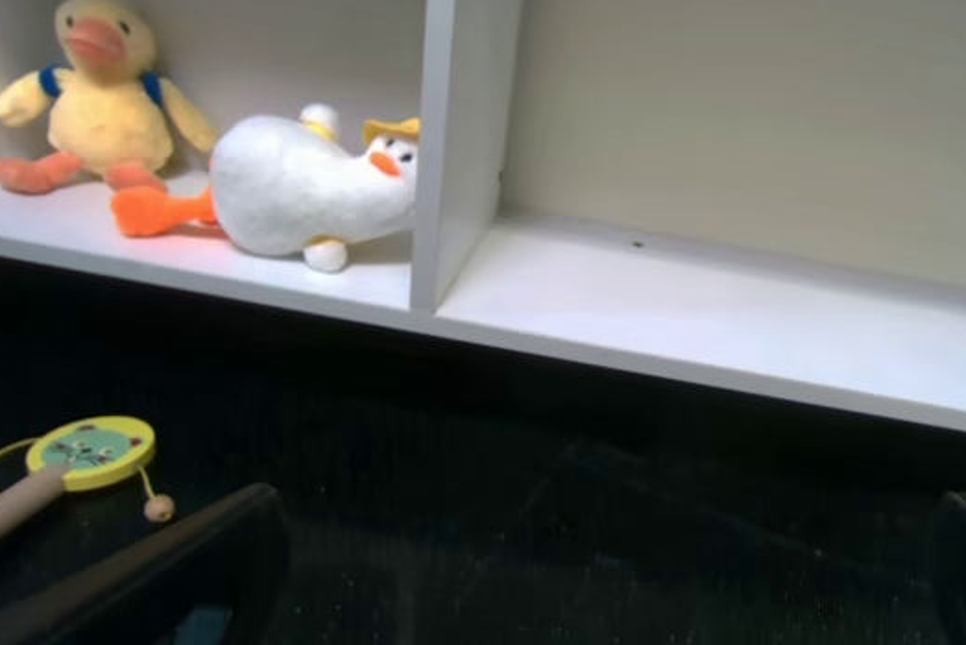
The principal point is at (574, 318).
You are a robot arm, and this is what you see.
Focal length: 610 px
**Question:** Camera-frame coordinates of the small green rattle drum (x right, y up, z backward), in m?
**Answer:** (-0.238, -0.069, -0.284)

